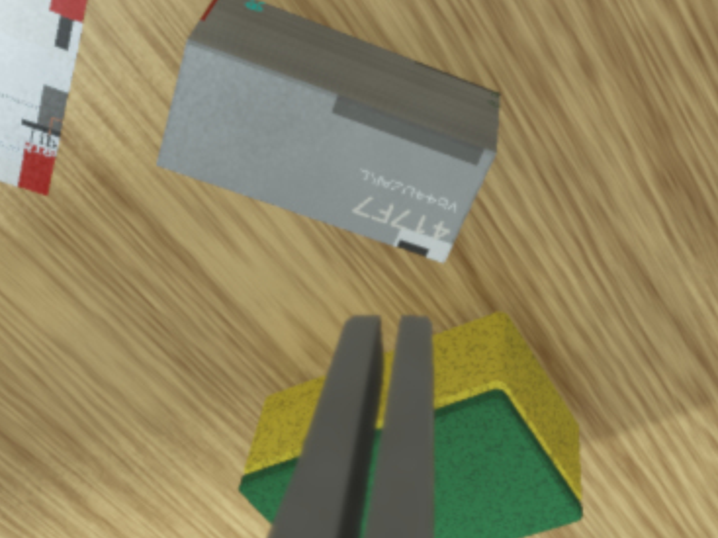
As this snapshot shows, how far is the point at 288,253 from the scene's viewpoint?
0.306 metres

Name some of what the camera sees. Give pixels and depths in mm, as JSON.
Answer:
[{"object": "box", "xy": [329, 126], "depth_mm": 240}, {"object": "sponge", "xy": [480, 443], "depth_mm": 287}]

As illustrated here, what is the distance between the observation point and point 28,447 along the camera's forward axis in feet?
1.230

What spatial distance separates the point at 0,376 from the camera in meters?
0.354

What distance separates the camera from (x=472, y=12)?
0.251 meters

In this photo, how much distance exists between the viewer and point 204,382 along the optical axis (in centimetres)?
34.4

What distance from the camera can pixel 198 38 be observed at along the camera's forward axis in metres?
0.234

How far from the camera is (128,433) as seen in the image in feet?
1.195

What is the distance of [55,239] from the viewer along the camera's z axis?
12.41 inches
